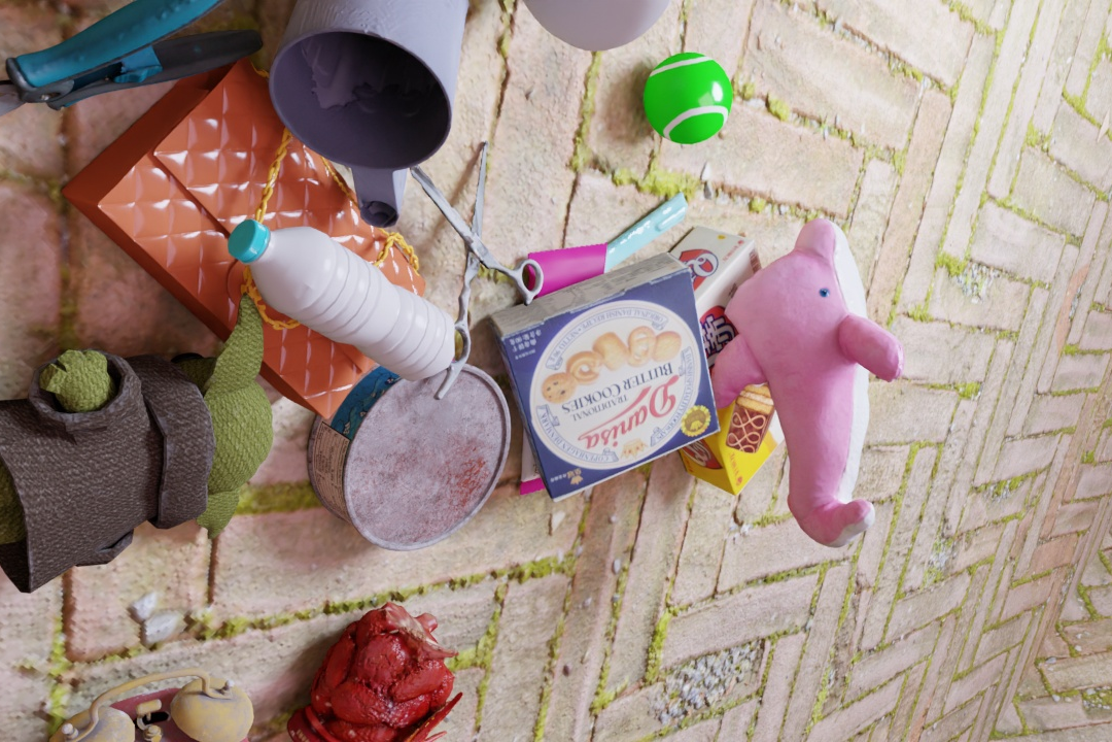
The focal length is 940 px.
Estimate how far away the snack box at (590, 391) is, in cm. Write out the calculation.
Edge pixels: (519, 408), (703, 343)
Real span across the view ~ 14.4 cm
Span in the image = sqrt((703 - 519)**2 + (408 - 343)**2) = 195 px
Distance from the camera = focal length * real span / span in the image = 940 * 14.4 / 195 = 69.4 cm
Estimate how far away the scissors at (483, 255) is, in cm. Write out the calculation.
Edge pixels: (417, 165), (441, 399)
Real span across the view ~ 15.0 cm
Span in the image = sqrt((441 - 417)**2 + (399 - 165)**2) = 235 px
Distance from the camera = focal length * real span / span in the image = 940 * 15.0 / 235 = 60.0 cm
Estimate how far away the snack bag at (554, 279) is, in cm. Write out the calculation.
Edge pixels: (551, 250), (541, 489)
Real span across the view ~ 18.2 cm
Span in the image = sqrt((551 - 541)**2 + (489 - 250)**2) = 239 px
Distance from the camera = focal length * real span / span in the image = 940 * 18.2 / 239 = 71.6 cm
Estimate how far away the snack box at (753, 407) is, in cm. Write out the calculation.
Edge pixels: (721, 231), (733, 495)
Real span across the view ~ 23.4 cm
Span in the image = sqrt((733 - 721)**2 + (495 - 231)**2) = 264 px
Distance from the camera = focal length * real span / span in the image = 940 * 23.4 / 264 = 83.3 cm
